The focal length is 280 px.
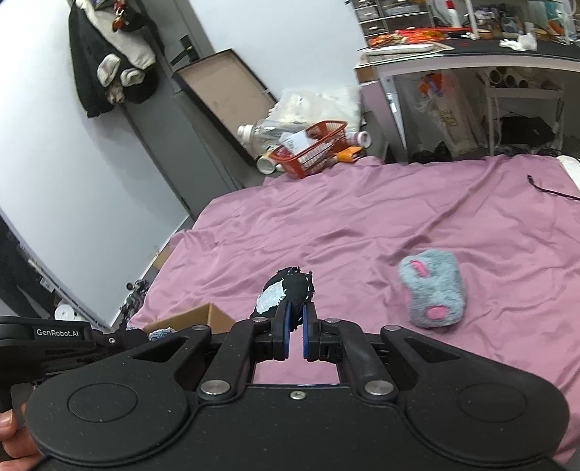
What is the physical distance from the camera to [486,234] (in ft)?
1.114

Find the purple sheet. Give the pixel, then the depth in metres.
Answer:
(365,225), 0.456 metres

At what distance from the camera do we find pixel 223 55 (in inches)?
35.43

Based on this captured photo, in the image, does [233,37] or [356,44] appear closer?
[356,44]

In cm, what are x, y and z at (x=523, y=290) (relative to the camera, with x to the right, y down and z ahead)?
(29.1, 6.7, 25.3)

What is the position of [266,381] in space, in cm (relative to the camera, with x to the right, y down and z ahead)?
(-3.2, 18.9, 32.6)

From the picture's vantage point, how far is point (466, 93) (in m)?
0.651

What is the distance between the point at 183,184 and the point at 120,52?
918 millimetres

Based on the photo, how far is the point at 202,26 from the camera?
34.57 inches

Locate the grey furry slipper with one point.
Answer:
(434, 287)

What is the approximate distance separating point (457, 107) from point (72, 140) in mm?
1700

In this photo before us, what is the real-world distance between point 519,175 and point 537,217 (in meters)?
0.111

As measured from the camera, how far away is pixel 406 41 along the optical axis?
529 millimetres

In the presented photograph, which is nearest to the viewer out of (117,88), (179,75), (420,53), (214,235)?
(420,53)

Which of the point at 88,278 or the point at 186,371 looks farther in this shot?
the point at 88,278

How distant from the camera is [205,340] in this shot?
8.4 cm

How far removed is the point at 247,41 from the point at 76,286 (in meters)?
1.397

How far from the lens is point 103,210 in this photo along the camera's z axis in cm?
127.3

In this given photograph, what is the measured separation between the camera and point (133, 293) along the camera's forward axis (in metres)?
1.333
